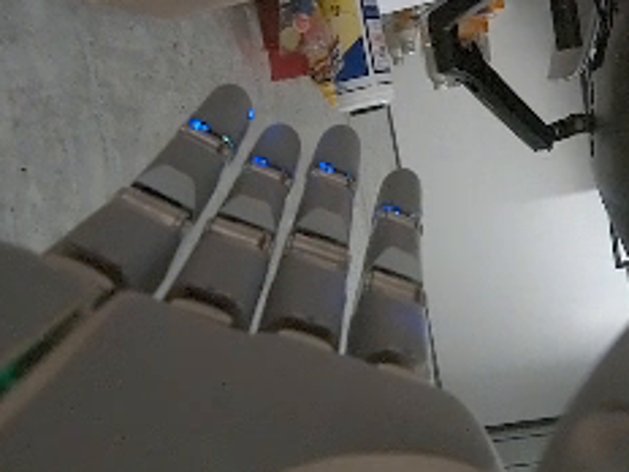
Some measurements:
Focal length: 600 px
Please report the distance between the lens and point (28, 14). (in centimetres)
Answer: 60.3 centimetres
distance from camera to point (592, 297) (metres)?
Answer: 2.366 metres
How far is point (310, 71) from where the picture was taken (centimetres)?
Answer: 109.4 centimetres
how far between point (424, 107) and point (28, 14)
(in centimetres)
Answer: 197.2 centimetres
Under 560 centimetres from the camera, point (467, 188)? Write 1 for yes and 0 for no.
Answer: 1
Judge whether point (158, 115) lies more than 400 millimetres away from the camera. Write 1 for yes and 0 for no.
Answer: 1
